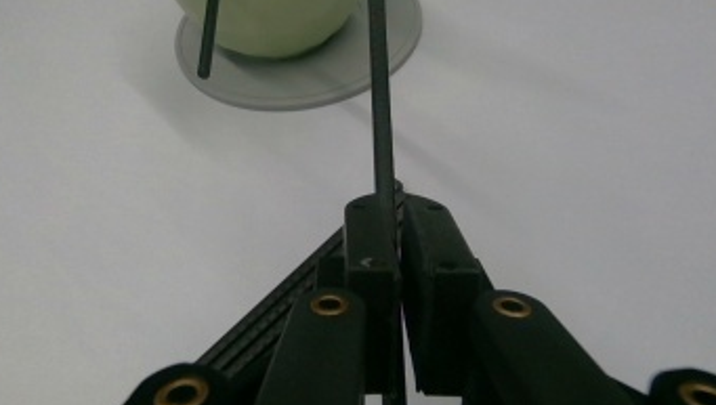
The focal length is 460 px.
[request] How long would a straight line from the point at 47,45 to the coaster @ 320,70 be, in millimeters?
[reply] It comes to 196 mm.
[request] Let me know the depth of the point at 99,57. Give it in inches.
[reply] 11.5 in or so.
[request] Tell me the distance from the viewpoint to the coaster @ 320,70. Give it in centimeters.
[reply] It's 26.6 cm away.
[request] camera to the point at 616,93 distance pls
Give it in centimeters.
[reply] Its depth is about 25.1 cm.
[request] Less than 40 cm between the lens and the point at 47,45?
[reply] yes
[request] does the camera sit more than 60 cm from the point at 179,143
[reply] no
